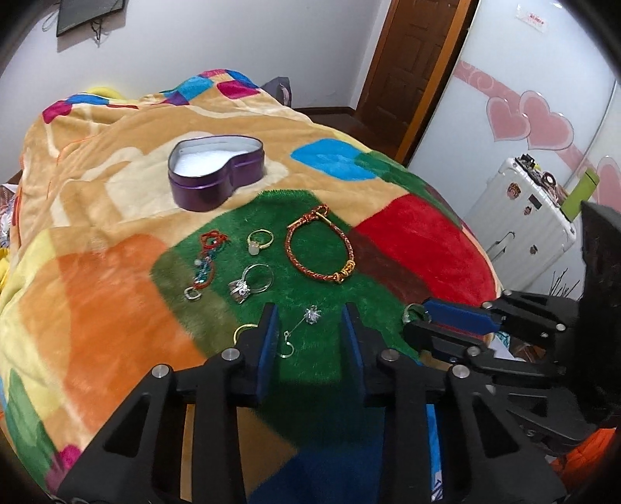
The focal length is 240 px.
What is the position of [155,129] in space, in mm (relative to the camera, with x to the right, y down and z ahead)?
(-214, -166, 246)

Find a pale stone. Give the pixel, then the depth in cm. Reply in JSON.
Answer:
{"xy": [254, 249], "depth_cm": 16.5}

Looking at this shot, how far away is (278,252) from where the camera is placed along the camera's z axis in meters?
0.172

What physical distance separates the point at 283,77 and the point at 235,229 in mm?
1473

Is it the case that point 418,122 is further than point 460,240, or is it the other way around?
point 418,122

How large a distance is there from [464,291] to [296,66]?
1841 mm

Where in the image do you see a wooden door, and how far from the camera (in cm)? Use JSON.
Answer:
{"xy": [415, 66], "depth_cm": 128.5}

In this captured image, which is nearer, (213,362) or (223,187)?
(213,362)

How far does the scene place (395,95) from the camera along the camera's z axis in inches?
61.71

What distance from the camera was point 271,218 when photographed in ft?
0.629

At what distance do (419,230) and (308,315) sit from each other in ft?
0.457

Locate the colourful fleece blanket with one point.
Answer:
(97, 291)

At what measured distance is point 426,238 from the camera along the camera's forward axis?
0.208 m

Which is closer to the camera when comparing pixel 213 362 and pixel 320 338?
pixel 213 362

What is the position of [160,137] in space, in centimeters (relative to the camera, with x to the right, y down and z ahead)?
(-19.9, -14.8, 24.4)

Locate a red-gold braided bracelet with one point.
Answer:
[319,245]

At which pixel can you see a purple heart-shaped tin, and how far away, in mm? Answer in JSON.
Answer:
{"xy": [215, 173], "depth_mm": 176}

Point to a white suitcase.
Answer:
(520, 217)

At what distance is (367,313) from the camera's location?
0.495ft

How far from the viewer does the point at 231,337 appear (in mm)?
124

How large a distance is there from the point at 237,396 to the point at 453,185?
1.257 meters

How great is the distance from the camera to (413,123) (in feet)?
3.296

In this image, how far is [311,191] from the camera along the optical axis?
204 millimetres
